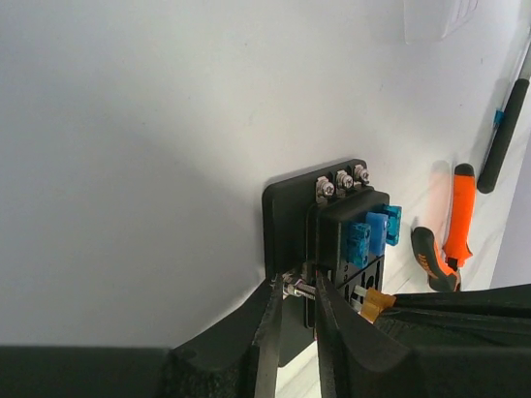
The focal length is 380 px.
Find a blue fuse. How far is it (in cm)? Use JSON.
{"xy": [359, 231], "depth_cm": 15.6}
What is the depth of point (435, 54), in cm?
23.8
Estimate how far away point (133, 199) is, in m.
0.10
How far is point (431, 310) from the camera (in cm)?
15.1
